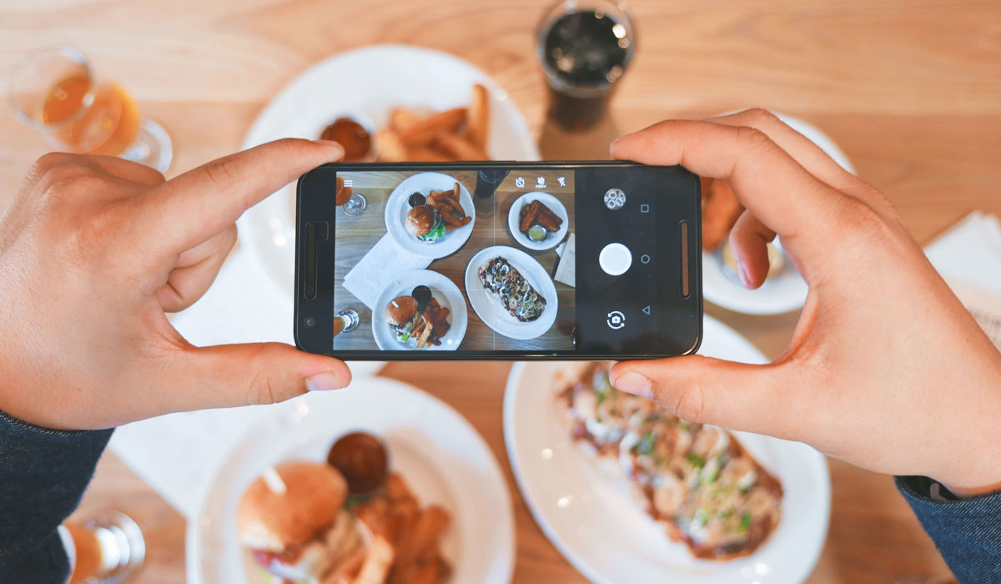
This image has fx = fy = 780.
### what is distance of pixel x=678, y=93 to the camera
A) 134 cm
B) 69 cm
B)

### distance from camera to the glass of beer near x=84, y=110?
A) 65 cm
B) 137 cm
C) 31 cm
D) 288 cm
A)

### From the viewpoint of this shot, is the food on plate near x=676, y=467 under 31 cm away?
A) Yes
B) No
B)

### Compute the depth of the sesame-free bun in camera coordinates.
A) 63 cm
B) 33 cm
A)

